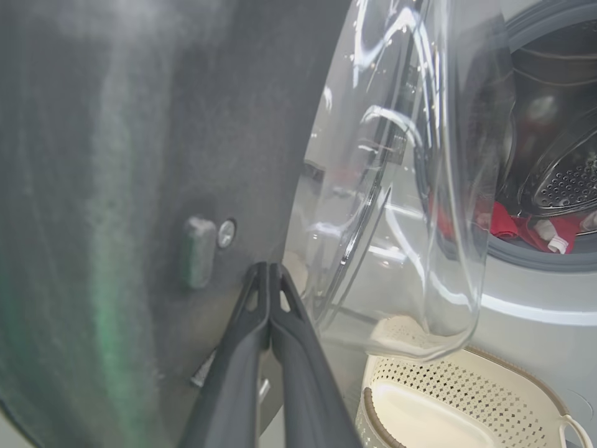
the surface at (x=397, y=401) camera distance (inches) = 21.7
straight-line distance the surface at (x=568, y=94) to the surface at (x=586, y=415) (inches) = 21.8
camera depth of the surface at (x=558, y=178) (inches) = 25.7
more distant of the surface at (x=568, y=94) / the surface at (x=520, y=270) = surface at (x=568, y=94)
measured depth of the surface at (x=525, y=324) (inches) = 18.3
